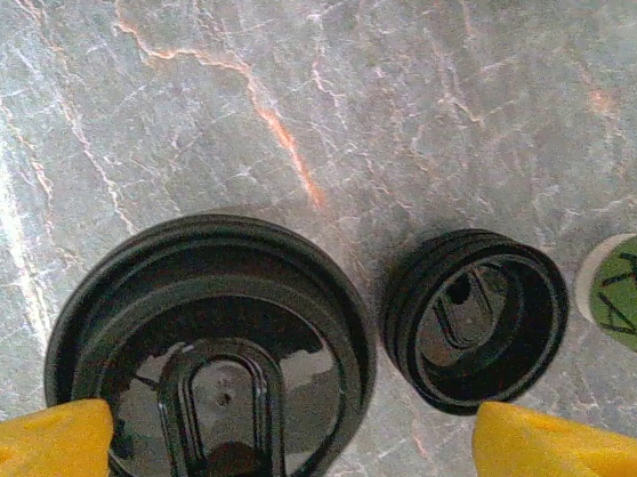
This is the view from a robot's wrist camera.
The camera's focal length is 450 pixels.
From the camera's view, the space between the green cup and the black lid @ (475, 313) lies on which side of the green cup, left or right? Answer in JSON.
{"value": "left"}
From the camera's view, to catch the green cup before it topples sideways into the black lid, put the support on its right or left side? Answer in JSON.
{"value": "left"}
